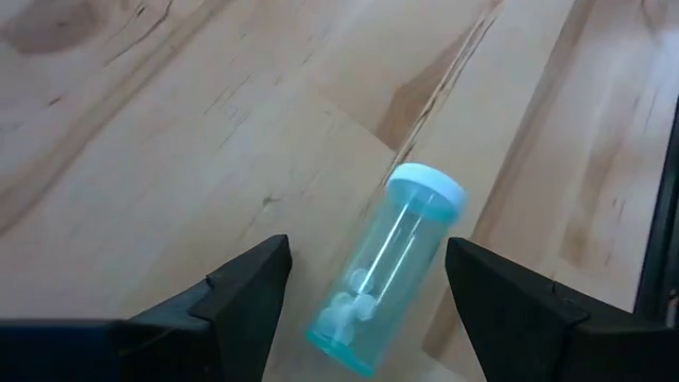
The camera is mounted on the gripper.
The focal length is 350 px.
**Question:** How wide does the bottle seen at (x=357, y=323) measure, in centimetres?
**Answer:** roughly 2.5 cm

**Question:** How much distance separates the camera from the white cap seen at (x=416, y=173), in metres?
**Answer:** roughly 0.112 m

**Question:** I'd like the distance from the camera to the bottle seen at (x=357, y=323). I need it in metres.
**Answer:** roughly 0.104 m

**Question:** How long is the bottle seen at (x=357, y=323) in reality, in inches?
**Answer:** roughly 2.6 in

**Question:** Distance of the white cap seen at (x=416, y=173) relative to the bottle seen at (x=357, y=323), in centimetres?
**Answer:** roughly 5.1 cm

